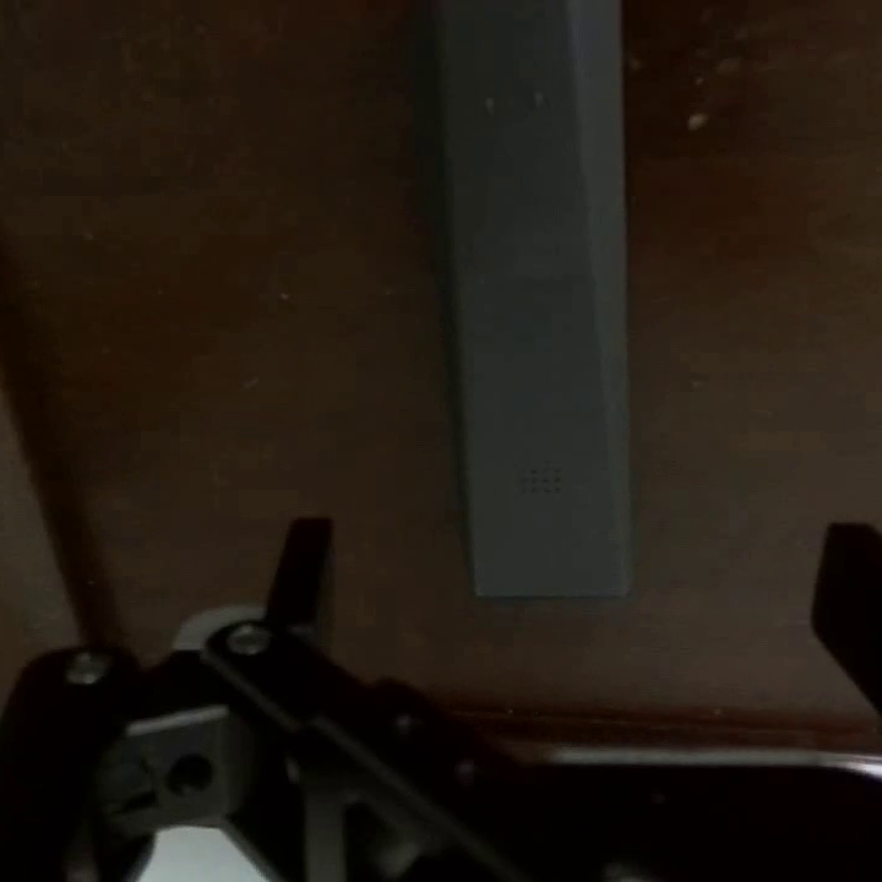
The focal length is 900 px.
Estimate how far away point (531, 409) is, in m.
0.22
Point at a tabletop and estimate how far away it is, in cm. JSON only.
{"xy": [224, 320], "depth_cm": 25.1}
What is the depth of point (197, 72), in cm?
22.0
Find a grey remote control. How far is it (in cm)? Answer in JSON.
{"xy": [537, 330], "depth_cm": 21.0}
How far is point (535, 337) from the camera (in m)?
0.21
